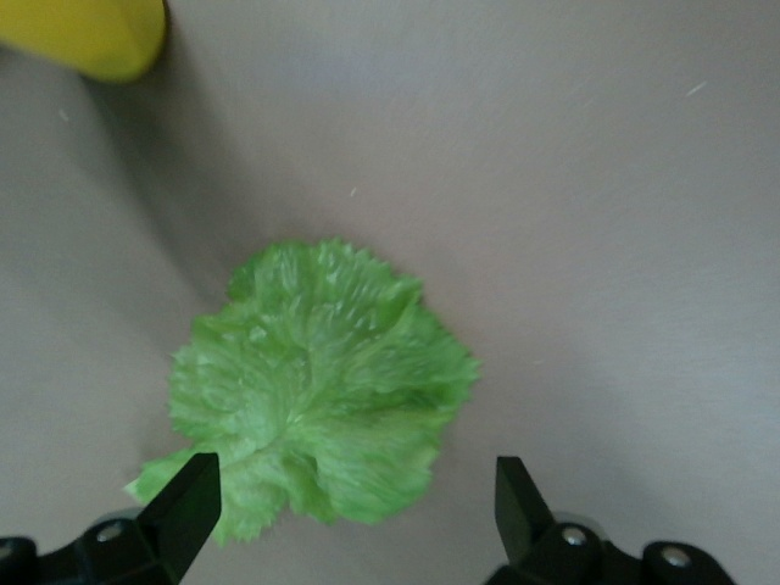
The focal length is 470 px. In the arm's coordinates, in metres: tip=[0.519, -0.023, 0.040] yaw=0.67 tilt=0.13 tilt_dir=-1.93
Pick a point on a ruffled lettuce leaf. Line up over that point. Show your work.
Ruffled lettuce leaf: at (323, 384)
Going straight down, the gripper lands at: (374, 427)
Error right in the picture ≈ -0.021 m
Error up in the picture ≈ 0.015 m
Picture right, in the arm's axes = (cos(yaw), sin(yaw)) = (cos(0.67), sin(0.67)) = (0.784, 0.621)
Picture up, in the arm's axes = (-sin(yaw), cos(yaw)) = (-0.621, 0.784)
Move = error right × picture right + error up × picture up = -0.021 × (0.784, 0.621) + 0.015 × (-0.621, 0.784) = (-0.026, -0.001) m
Goal = tip + move = (0.519, -0.023) + (-0.026, -0.001) = (0.493, -0.024) m
Length of the move = √((-0.026)² + (-0.001)²) = 0.026 m
Already lined up (within 0.02 m)? 0.026 ≥ 0.02, so no
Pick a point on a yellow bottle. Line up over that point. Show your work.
Yellow bottle: at (110, 39)
Going straight down, the gripper lands at: (374, 427)
Error right in the picture ≈ -0.087 m
Error up in the picture ≈ 0.147 m
Picture right, in the arm's axes = (cos(yaw), sin(yaw)) = (cos(0.67), sin(0.67)) = (0.784, 0.621)
Picture up, in the arm's axes = (-sin(yaw), cos(yaw)) = (-0.621, 0.784)
Move = error right × picture right + error up × picture up = -0.087 × (0.784, 0.621) + 0.147 × (-0.621, 0.784) = (-0.159, 0.061) m
Goal = tip + move = (0.519, -0.023) + (-0.159, 0.061) = (0.360, 0.038) m
Length of the move = √((-0.159)² + 0.061²) = 0.170 m
Already lined up (within 0.02 m)? 0.170 ≥ 0.02, so no
